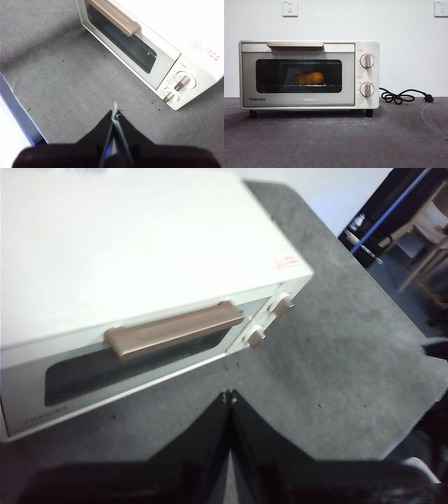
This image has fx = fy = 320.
(1) Tell me how the hand must move, in its own frame, to be at the oven at (140, 272). Roughly is fine.
Solution: left by 82 mm, up by 24 mm, forward by 185 mm
